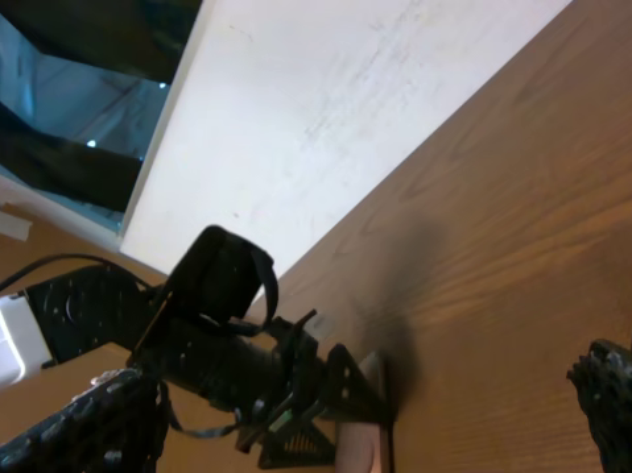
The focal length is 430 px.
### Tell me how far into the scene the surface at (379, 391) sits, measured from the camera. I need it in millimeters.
386 millimeters

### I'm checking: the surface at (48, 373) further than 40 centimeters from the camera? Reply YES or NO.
YES

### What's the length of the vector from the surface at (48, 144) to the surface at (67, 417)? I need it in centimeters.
109.6 centimeters

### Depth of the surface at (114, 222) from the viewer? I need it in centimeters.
109.8 centimeters

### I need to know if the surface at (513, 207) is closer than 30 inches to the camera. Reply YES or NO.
YES

